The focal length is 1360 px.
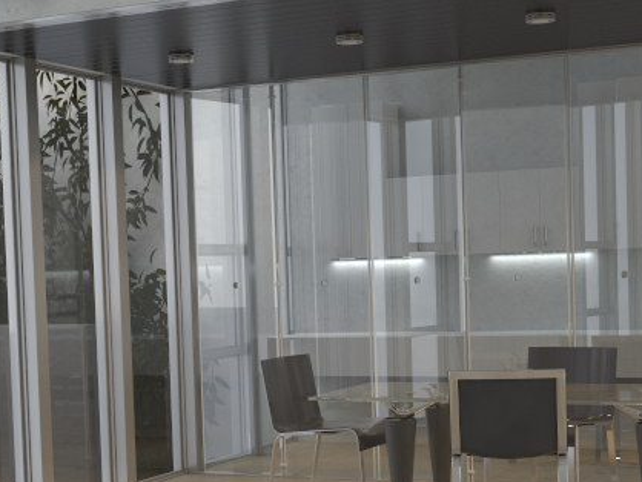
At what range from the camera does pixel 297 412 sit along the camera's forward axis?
7811mm

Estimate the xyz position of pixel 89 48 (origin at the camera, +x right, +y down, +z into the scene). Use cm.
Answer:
(-130, -107, 769)

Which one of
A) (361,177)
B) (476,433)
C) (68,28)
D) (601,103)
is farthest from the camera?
(361,177)

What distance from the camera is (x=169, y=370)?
9460 mm

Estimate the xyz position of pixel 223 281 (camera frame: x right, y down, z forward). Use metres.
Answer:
(-0.68, 0.28, 9.46)

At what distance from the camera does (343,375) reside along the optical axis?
29.8 ft

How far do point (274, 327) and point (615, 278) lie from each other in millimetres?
2324

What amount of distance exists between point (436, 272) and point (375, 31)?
192cm

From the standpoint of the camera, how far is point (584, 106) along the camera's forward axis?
8.46 m

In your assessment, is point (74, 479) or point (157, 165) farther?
point (157, 165)

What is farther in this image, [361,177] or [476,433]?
[361,177]

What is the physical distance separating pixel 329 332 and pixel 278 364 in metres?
1.41

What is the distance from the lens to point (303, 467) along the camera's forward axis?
362 inches

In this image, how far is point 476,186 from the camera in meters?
8.69

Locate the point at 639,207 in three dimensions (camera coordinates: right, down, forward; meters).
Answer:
(1.91, -0.19, 8.28)

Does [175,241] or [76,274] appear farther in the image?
[175,241]

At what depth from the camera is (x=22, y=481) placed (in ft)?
25.8

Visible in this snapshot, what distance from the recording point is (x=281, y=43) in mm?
7781

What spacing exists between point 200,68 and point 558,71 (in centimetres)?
221

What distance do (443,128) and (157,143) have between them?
2014 millimetres

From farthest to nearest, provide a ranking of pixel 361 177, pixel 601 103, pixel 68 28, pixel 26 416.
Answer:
pixel 361 177
pixel 601 103
pixel 26 416
pixel 68 28

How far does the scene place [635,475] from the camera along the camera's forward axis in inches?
326

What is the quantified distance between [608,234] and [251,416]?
2743mm
